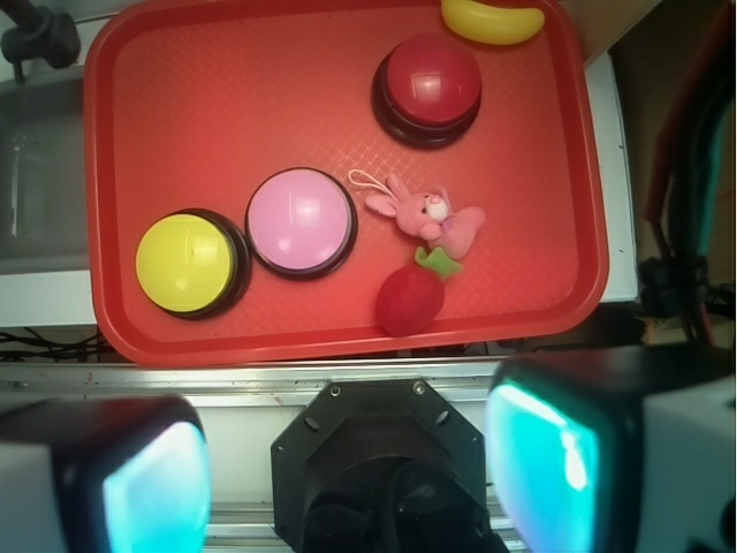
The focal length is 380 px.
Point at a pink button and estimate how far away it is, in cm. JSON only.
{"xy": [301, 222], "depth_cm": 26.9}
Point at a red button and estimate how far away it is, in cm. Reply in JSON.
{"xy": [428, 84], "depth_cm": 26.8}
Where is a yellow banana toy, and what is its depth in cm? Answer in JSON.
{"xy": [494, 19], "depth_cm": 29.0}
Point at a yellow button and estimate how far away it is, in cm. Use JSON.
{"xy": [185, 263], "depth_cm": 26.7}
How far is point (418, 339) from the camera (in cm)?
29.2
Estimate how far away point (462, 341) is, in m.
0.294
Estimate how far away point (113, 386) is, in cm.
29.3
